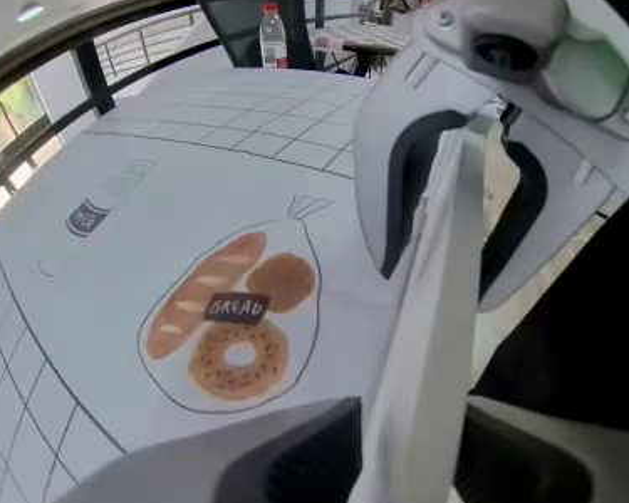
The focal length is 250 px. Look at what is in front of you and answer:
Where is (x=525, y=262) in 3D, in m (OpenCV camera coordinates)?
(0.092, 0.003, 0.086)

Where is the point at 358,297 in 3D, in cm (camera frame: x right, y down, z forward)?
(3.1, 3.4, 18.2)

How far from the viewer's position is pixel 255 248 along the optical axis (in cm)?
22.1

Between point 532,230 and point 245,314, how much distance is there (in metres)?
0.18

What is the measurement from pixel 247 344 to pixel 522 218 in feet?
0.58

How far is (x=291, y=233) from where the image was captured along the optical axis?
0.745 feet

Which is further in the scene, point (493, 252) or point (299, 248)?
point (299, 248)

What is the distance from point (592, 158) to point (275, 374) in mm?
195

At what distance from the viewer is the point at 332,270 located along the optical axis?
0.653 ft

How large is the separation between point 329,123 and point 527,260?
1.120 feet

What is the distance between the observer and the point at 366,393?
14.0 cm

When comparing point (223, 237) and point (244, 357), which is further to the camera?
point (223, 237)

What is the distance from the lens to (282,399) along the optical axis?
14.5cm

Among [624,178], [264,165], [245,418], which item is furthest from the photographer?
[264,165]

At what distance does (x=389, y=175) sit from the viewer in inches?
4.06

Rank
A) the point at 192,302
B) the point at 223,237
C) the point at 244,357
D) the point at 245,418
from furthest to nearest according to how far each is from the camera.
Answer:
the point at 223,237, the point at 192,302, the point at 244,357, the point at 245,418

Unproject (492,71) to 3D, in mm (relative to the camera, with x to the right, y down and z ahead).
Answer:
(48, -56, 54)

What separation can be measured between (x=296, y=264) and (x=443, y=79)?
16.2cm

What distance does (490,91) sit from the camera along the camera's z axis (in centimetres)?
6.5

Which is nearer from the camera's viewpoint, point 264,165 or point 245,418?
point 245,418

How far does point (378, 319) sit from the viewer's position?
169 millimetres

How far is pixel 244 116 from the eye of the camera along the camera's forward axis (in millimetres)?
395

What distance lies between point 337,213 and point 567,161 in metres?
0.19
